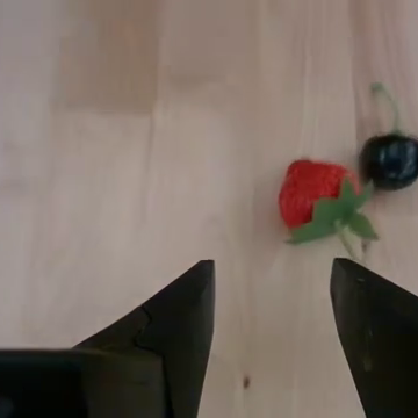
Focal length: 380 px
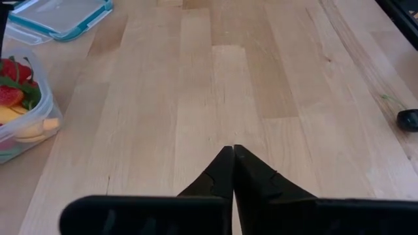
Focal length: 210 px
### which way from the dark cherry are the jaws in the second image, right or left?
left

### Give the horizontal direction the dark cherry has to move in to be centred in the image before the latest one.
left

